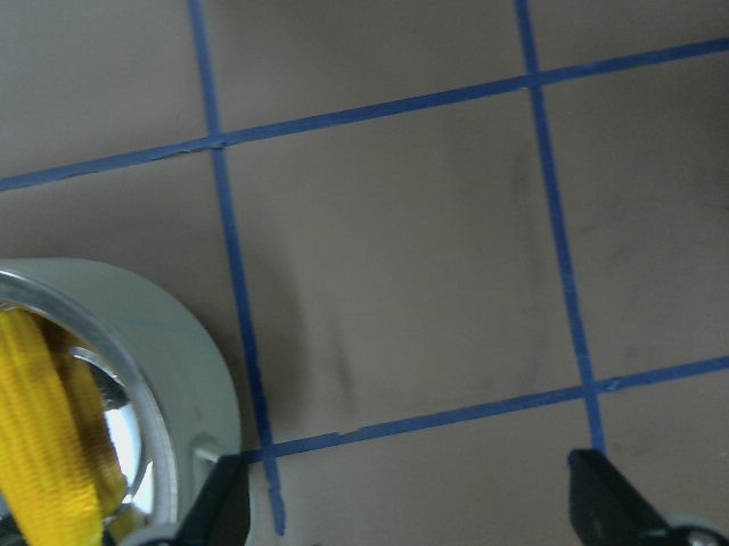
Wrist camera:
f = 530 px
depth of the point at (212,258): 396 millimetres
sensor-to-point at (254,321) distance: 396 millimetres
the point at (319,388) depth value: 397 millimetres
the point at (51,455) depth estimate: 309 millimetres
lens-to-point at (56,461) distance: 309 millimetres
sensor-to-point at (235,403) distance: 364 millimetres
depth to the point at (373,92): 393 millimetres
